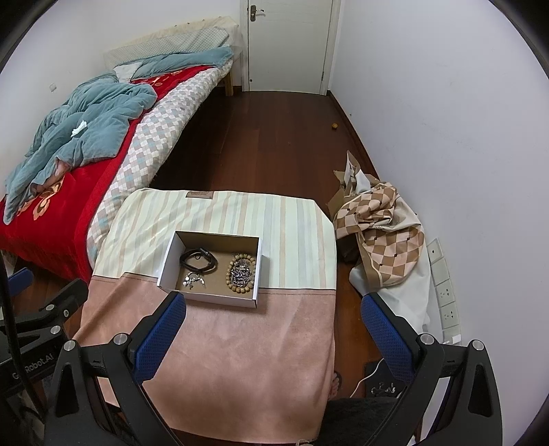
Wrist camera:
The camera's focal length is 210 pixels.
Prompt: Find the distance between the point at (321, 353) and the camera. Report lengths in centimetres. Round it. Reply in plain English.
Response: The depth of the point at (321, 353) is 34 centimeters.

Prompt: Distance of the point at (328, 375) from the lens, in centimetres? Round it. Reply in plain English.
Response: The point at (328, 375) is at a depth of 33 centimeters.

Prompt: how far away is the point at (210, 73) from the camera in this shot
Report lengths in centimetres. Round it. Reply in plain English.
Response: The point at (210, 73) is at a depth of 111 centimeters.

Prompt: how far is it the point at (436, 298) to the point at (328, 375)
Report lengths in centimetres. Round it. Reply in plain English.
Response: The segment joining the point at (436, 298) and the point at (328, 375) has a length of 60 centimeters.

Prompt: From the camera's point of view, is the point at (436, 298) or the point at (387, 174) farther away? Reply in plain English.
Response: Comparing how far the point at (387, 174) and the point at (436, 298) are from the camera, the farther is the point at (387, 174).

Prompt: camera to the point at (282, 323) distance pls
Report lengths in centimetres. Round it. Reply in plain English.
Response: In camera coordinates, the point at (282, 323) has a depth of 38 centimeters.

